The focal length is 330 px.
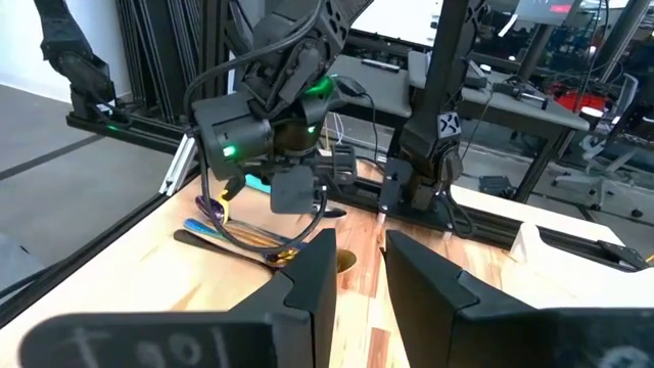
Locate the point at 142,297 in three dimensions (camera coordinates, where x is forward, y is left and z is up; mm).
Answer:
(330, 191, -114)

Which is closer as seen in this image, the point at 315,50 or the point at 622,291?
the point at 315,50

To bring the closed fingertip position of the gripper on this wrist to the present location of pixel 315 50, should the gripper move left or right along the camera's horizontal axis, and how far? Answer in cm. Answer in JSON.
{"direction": "left", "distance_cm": 2.7}

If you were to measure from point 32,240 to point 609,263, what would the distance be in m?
1.899

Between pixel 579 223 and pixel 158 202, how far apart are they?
0.752 meters

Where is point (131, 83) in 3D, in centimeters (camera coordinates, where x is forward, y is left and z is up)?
(258.9, 158.7, 79.3)

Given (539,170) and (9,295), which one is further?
(539,170)

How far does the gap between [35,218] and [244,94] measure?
1.722 metres

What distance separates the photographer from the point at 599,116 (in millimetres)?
1849

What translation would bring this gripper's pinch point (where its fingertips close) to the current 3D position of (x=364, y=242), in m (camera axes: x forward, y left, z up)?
(0.365, -0.033, -0.065)

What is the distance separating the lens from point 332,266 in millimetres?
83

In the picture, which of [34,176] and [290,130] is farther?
[34,176]

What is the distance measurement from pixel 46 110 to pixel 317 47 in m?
2.904

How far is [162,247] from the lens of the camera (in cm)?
39.2

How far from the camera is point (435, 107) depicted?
17.95 inches

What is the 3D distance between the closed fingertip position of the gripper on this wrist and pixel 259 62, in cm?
24.6

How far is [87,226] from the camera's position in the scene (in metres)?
1.499

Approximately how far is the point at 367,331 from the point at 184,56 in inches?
105.88

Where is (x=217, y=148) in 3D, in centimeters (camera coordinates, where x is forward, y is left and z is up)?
(31.0, 10.8, 3.3)

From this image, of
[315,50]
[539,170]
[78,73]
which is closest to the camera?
[315,50]

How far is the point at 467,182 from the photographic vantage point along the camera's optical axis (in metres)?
2.663

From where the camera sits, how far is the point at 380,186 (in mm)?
586

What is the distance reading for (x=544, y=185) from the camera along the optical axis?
9.686 ft

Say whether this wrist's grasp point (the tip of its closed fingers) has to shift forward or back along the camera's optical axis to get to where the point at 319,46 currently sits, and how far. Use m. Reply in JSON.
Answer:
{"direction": "forward", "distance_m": 0.192}

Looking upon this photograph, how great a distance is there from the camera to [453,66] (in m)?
0.423

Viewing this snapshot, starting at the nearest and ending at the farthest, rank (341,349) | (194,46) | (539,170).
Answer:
1. (341,349)
2. (539,170)
3. (194,46)

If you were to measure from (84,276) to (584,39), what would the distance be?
3.747m
